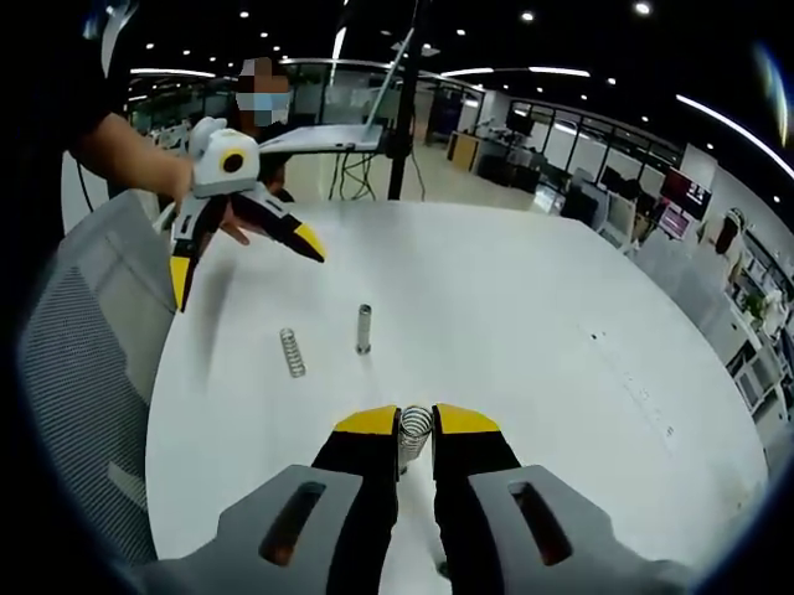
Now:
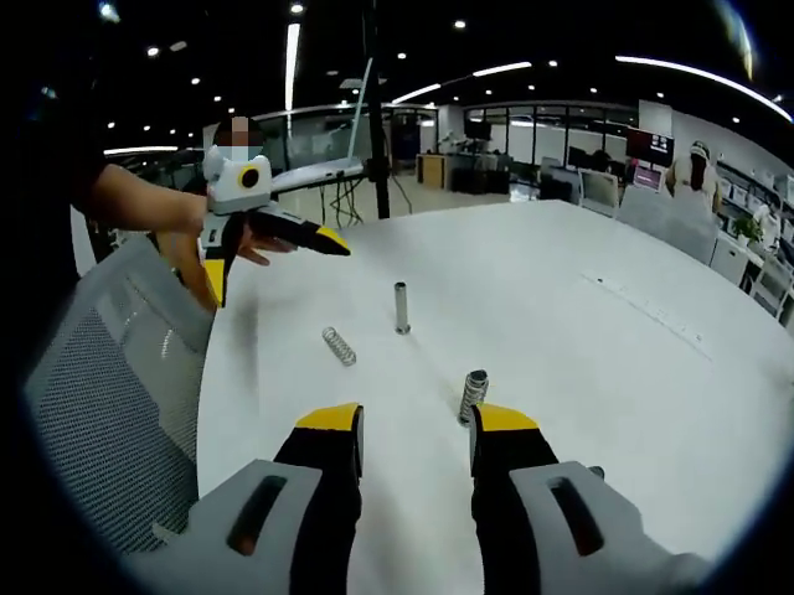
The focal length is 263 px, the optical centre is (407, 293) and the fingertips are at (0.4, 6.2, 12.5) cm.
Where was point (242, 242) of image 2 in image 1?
[224, 218]
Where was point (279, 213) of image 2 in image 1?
[262, 201]
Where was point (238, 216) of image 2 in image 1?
[219, 198]
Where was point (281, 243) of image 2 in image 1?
[260, 230]
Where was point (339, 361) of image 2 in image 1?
[288, 369]
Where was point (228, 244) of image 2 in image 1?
[200, 236]
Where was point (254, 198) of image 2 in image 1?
[238, 182]
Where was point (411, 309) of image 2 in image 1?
[374, 329]
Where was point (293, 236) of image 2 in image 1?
[272, 228]
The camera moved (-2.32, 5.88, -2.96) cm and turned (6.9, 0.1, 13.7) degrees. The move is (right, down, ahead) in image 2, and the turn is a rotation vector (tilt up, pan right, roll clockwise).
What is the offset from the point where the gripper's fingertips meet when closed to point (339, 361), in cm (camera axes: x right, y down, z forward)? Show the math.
Same point in image 1: (288, 369)
Lens distortion: too large to triangulate
Depth ≈ 24.9 cm
Right of the camera ≈ -6.8 cm
Down from the camera ≈ 6.8 cm
Offset = (right, down, depth) - fingertips = (-6.8, 6.8, 24.9) - (0.4, 6.2, 12.5) = (-7.2, 0.6, 12.4) cm
Is that point where the fingertips would close? no
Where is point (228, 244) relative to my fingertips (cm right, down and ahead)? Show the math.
Same point in image 1: (200, 236)
Lens distortion: too large to triangulate
Depth ≈ 20.2 cm
Right of the camera ≈ -16.7 cm
Down from the camera ≈ -4.5 cm
Offset = (right, down, depth) - fingertips = (-16.7, -4.5, 20.2) - (0.4, 6.2, 12.5) = (-17.1, -10.7, 7.7) cm
Is that point where the fingertips would close? no
